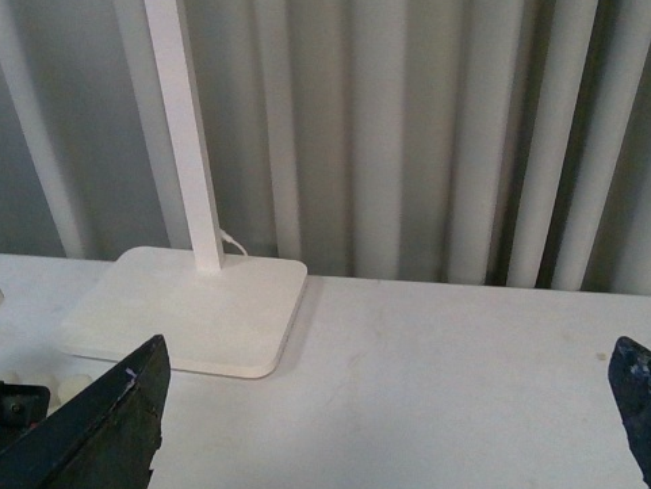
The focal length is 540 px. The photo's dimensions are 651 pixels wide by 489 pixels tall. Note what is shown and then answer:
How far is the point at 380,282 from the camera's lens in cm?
59.3

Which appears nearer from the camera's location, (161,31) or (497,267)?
(161,31)

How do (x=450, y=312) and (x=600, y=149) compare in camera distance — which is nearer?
(x=600, y=149)

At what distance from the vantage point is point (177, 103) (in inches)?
18.54

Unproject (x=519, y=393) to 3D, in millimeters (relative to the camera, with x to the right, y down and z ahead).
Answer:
(161, 124, 448)

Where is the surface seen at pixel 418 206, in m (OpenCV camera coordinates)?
(0.104, -0.042, 0.598)

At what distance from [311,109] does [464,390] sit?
1.029 ft

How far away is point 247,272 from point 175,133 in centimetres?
17.0

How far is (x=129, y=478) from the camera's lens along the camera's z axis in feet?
0.282

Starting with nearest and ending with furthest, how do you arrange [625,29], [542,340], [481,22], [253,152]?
[625,29] → [481,22] → [542,340] → [253,152]

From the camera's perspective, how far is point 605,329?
20.24 inches

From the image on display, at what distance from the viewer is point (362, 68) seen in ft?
1.693

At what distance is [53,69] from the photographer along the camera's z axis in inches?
22.93

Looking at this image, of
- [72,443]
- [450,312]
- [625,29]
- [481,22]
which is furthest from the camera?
[450,312]

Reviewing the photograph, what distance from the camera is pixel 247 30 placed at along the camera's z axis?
0.533 metres

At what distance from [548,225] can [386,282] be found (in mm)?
179

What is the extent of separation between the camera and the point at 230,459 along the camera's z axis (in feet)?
1.313

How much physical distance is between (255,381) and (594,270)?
0.388m

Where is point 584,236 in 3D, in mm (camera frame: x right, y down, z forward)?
(260, -8, 535)

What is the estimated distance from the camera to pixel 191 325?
50.5 cm

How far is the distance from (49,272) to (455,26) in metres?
0.512

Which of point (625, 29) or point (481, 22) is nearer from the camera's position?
point (625, 29)

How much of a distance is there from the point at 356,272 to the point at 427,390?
0.220m
